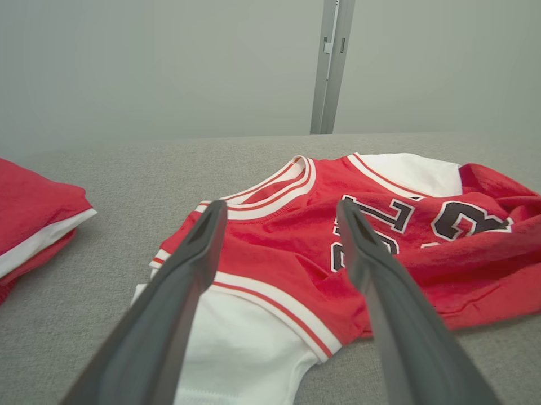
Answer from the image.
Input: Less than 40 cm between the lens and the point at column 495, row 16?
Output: Nope.
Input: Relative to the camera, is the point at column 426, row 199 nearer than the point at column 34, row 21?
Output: Yep.
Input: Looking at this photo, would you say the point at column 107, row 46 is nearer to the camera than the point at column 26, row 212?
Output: Nope.
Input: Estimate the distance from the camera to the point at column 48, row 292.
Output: 21.6 cm.
